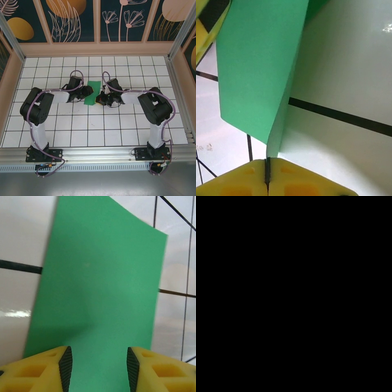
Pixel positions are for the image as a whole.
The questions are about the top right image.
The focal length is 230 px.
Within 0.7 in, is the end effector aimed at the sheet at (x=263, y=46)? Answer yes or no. no
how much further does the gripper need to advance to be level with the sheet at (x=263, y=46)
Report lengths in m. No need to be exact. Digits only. 0.04
